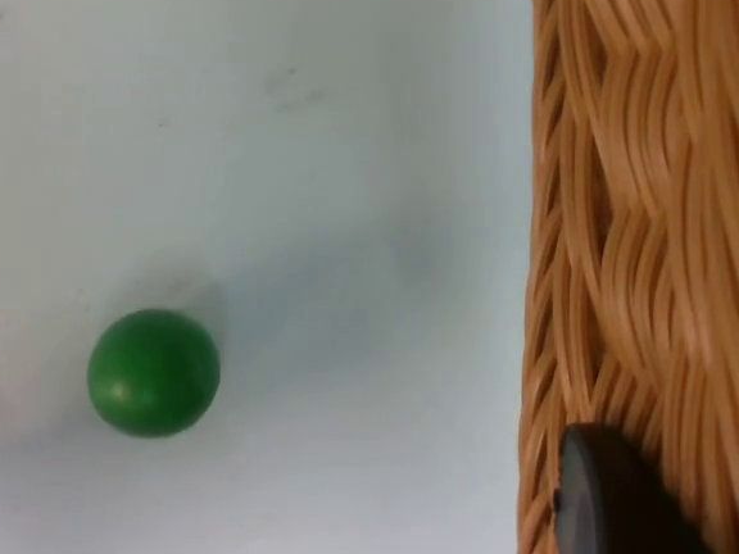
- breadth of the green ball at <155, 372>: 44mm
